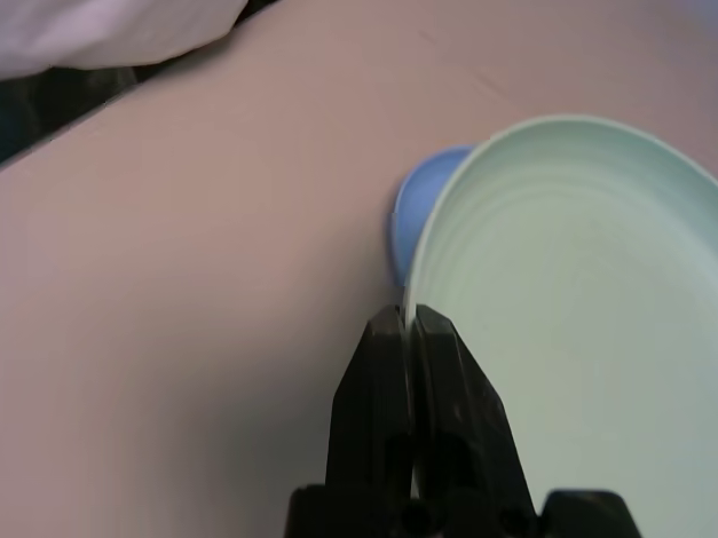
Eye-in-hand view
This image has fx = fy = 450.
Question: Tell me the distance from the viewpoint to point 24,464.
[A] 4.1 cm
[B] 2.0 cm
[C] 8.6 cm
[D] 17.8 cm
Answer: D

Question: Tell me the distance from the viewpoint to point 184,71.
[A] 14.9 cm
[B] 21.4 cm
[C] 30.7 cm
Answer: C

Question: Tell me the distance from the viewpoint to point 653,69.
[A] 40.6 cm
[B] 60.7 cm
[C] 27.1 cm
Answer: B

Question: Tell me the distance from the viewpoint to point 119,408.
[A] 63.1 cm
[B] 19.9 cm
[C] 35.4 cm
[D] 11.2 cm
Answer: B

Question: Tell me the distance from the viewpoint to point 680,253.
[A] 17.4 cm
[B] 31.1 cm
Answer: A

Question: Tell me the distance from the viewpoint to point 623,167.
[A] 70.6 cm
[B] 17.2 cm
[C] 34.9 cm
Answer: B

